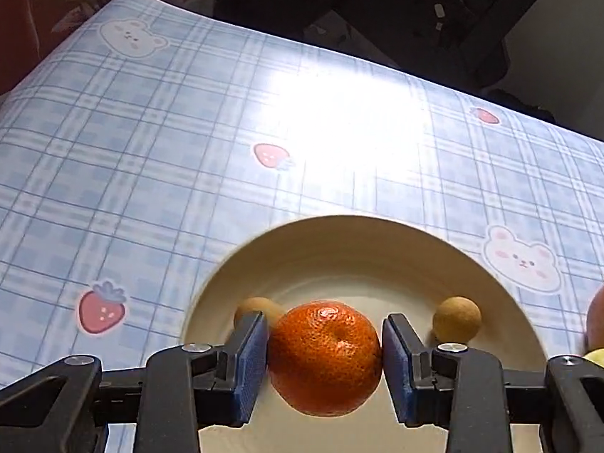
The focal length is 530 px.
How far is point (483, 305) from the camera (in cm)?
29.3
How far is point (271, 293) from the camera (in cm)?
27.5
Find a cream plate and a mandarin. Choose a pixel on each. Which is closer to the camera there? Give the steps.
Cream plate: at (370, 263), depth ≈ 30.1 cm
Mandarin: at (323, 354), depth ≈ 13.4 cm
Depths: 13.4 < 30.1
Closer to the camera: mandarin
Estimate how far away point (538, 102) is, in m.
1.33
